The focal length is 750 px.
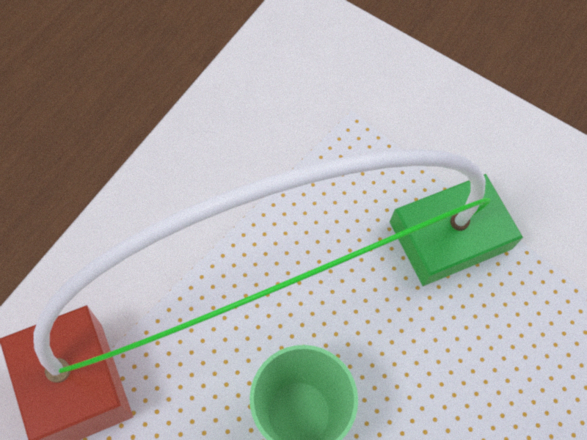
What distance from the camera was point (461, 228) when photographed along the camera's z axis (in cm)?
63.3

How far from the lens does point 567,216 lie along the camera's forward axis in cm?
68.8

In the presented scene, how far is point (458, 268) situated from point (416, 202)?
68 mm

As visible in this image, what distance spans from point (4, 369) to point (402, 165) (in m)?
0.383

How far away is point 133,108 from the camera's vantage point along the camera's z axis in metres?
1.599

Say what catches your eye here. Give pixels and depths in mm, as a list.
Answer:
- cup (304, 395): 607 mm

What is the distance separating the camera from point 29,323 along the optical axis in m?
0.626

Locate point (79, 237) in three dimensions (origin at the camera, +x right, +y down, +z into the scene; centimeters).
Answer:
(-18.9, 1.5, 65.8)

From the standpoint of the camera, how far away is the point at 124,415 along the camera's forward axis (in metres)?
0.575

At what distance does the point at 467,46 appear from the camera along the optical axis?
170.3 cm

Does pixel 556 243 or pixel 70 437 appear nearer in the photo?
pixel 70 437

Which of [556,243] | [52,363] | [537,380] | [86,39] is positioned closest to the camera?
[52,363]

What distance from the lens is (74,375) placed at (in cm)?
54.6

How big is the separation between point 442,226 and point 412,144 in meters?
0.106

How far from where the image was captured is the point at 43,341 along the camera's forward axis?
0.497 meters

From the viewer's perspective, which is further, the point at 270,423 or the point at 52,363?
the point at 270,423

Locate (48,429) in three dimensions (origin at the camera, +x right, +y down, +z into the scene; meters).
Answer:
(-0.174, 0.149, 0.530)

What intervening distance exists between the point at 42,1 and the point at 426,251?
137.2 centimetres
